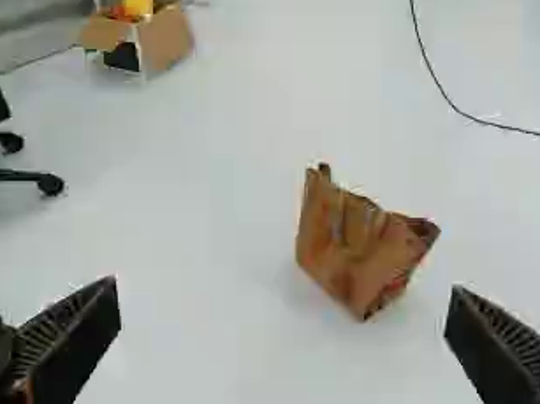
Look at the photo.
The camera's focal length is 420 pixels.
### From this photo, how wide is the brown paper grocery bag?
12.9 in

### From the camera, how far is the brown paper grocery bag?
41.5 in

